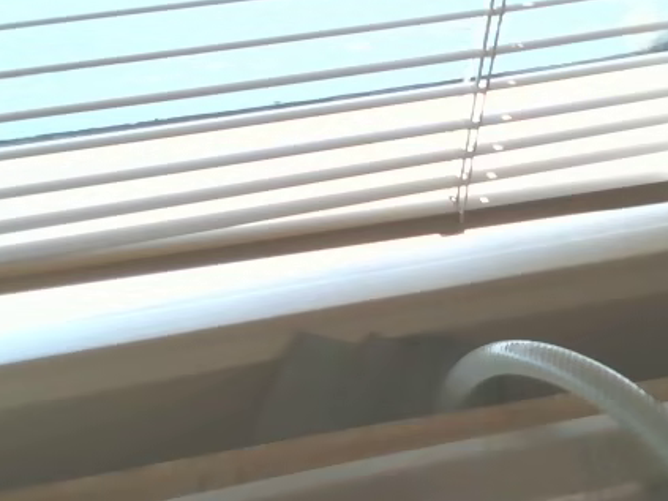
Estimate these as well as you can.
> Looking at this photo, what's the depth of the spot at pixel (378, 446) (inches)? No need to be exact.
approx. 13 inches
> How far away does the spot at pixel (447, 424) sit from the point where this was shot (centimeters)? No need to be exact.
approx. 33 centimeters
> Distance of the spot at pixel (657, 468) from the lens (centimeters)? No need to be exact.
approx. 31 centimeters
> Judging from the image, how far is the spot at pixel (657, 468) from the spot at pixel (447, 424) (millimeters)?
approx. 71 millimeters
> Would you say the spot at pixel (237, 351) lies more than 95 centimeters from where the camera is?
no
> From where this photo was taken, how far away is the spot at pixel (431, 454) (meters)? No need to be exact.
approx. 0.32 meters
